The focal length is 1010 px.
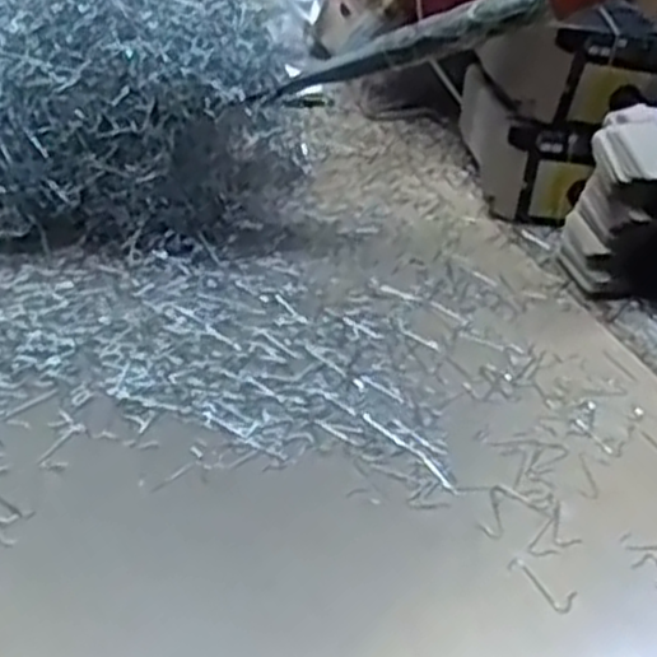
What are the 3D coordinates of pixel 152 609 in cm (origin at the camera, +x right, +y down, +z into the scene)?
(-7.7, 12.2, 44.4)

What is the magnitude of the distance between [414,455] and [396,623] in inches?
4.27

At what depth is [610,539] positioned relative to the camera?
1.670ft

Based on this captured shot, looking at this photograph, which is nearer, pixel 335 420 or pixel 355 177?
pixel 335 420

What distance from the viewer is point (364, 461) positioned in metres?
0.536

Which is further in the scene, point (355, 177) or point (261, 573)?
point (355, 177)

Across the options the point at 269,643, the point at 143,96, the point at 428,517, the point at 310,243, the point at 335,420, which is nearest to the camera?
the point at 269,643

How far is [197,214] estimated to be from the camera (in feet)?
2.217

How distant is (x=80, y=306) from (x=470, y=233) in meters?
0.292

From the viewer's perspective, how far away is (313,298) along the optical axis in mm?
649

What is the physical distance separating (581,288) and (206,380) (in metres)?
0.264

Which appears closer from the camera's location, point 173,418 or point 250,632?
point 250,632

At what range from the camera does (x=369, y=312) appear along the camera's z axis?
2.111ft

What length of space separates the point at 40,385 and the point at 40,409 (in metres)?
0.020

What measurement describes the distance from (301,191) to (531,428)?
283 millimetres

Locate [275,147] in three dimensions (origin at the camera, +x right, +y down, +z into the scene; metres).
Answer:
(-0.041, -0.143, 0.794)

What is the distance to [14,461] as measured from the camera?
0.506m

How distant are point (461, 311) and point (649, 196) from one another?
14.3cm

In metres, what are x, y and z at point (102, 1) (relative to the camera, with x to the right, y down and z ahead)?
(-0.138, -0.199, 0.617)

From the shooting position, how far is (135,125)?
0.633 m

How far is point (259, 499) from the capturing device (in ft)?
1.652

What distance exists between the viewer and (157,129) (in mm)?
637

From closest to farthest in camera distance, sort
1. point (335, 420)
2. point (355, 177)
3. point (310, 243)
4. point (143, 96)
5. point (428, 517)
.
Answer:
point (428, 517) → point (335, 420) → point (143, 96) → point (310, 243) → point (355, 177)
